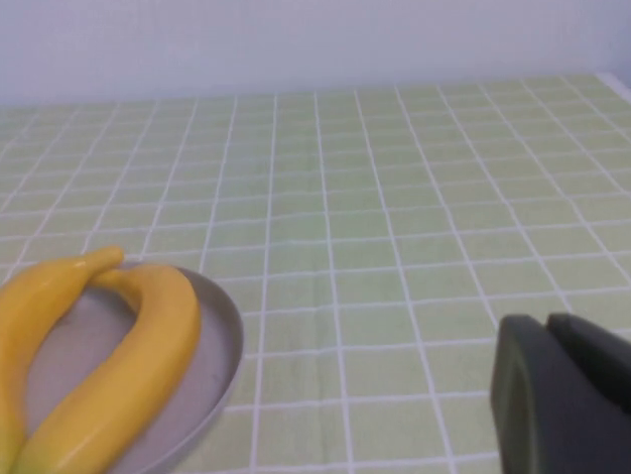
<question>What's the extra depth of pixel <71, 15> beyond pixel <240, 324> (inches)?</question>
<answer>11.4 in</answer>
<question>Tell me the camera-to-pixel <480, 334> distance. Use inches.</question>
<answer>14.8 in</answer>
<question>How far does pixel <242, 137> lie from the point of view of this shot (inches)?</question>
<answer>24.6 in</answer>
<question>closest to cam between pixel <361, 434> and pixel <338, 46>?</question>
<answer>pixel <361, 434></answer>
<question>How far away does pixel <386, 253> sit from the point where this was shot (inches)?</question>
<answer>17.7 in</answer>
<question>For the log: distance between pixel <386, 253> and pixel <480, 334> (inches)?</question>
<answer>3.9 in</answer>
